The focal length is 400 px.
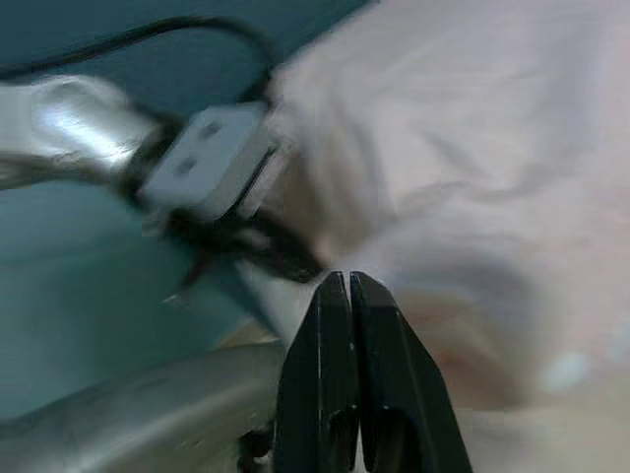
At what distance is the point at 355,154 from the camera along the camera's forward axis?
20.9 cm

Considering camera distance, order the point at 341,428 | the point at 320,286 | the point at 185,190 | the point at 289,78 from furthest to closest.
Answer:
1. the point at 289,78
2. the point at 185,190
3. the point at 320,286
4. the point at 341,428

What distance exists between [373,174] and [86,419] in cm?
27.4

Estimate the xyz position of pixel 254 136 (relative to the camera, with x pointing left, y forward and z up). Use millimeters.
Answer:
(28, 186, 45)

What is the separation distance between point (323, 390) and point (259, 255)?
0.15 metres

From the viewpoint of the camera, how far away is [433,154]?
0.18 meters

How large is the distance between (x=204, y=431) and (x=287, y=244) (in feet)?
0.69

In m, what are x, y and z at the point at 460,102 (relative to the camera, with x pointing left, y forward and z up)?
(-0.071, 0.193, 0.063)

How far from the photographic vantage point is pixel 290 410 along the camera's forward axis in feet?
0.21

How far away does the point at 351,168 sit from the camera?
20.9cm

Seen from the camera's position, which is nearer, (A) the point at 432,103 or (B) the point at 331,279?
(B) the point at 331,279

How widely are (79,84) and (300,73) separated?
14.2cm

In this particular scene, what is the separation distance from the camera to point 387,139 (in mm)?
199

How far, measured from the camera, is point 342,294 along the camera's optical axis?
89mm

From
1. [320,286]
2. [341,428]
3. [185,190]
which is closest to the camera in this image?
[341,428]

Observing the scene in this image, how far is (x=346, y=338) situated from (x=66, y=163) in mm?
215

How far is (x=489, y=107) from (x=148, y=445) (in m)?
0.32

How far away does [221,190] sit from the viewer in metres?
0.18

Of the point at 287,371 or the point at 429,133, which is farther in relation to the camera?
the point at 429,133

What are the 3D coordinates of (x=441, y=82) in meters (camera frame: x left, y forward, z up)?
(-0.066, 0.207, 0.079)

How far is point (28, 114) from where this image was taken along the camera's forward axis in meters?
0.22

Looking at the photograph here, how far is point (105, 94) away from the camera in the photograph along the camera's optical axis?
0.744 feet
